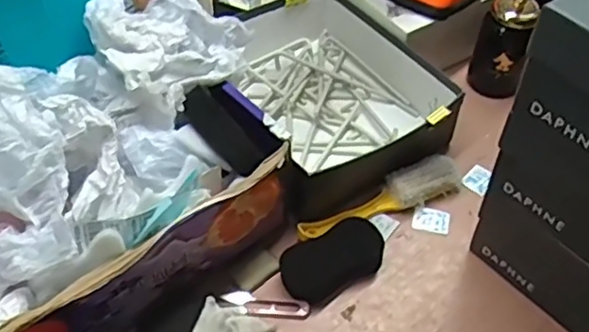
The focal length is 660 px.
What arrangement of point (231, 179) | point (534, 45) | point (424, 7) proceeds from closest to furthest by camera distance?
point (534, 45) < point (231, 179) < point (424, 7)

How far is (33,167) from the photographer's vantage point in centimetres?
62.4

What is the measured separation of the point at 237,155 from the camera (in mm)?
718

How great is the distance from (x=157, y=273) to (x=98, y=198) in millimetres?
96

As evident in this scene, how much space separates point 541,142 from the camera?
24.01 inches

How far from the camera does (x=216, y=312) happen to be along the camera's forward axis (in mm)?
688

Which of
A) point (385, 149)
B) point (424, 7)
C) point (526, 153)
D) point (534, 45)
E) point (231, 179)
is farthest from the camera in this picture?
point (424, 7)

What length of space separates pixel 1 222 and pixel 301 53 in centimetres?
51.1

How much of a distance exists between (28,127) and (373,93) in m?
0.50

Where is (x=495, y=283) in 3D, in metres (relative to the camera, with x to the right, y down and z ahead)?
(0.235, 0.137, 0.772)

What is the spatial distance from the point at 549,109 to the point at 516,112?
1.53 inches

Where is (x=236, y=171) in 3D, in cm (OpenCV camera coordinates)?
(-6.3, 0.6, 71.4)

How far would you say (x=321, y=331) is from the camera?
28.22 inches

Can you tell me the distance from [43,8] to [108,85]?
106mm

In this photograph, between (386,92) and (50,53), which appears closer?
(50,53)

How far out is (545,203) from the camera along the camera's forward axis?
649mm

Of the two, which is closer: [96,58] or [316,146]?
[96,58]

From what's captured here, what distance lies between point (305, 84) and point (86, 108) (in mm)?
371

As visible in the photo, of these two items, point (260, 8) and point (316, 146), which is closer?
point (316, 146)

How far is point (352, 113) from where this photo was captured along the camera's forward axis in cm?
92.3

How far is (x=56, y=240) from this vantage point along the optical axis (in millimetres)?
597

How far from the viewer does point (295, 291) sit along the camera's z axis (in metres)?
0.75

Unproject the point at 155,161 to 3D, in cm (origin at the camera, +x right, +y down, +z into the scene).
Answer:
(-14.5, -0.4, 69.6)
